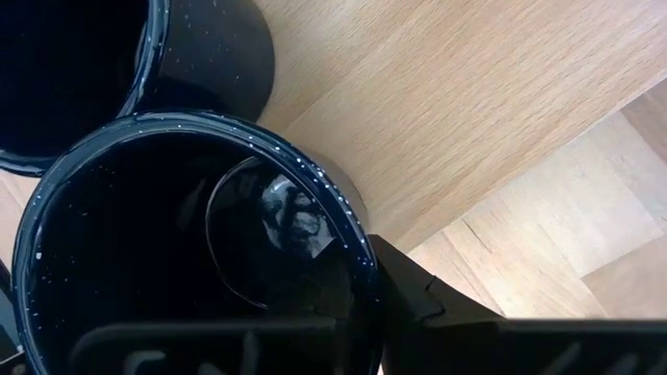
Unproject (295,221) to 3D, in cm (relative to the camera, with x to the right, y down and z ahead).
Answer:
(-1.5, 1.3, 14.2)

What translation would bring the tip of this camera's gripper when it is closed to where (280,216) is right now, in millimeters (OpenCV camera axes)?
(-32, -7, 34)

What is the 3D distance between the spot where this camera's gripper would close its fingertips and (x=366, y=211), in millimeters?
65

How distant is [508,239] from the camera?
196mm

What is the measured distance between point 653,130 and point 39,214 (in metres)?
0.261

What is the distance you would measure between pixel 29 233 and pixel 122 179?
0.084ft

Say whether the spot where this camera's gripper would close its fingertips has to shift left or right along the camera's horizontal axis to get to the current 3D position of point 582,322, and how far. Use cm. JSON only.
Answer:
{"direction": "right", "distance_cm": 1.7}

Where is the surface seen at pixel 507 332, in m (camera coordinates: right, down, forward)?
(0.020, 0.017, 0.039)

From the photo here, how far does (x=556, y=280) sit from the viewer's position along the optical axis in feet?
0.632

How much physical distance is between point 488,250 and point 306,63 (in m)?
0.149

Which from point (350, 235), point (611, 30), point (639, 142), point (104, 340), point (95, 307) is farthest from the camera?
point (639, 142)

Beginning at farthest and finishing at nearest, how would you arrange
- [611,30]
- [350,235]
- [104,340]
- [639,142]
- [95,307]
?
1. [639,142]
2. [611,30]
3. [95,307]
4. [350,235]
5. [104,340]

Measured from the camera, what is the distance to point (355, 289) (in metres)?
0.081

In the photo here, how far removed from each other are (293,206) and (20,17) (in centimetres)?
13.4

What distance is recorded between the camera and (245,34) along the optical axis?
13.6 cm

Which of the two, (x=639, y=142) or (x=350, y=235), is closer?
(x=350, y=235)

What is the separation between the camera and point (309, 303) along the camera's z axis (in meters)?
0.062

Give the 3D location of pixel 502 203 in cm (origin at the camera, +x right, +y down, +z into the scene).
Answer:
(10.0, 0.8, 19.5)

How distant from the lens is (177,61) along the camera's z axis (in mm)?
97

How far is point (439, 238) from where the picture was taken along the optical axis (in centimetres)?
20.6

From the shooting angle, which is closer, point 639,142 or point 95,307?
point 95,307

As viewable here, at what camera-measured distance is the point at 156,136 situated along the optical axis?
84 millimetres

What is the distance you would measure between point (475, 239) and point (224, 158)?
0.497 ft

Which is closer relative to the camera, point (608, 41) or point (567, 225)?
point (608, 41)

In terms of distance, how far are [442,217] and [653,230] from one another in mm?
120

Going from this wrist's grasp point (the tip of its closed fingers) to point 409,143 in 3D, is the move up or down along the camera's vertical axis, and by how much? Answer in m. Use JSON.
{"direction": "up", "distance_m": 0.041}

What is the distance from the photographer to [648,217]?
178 millimetres
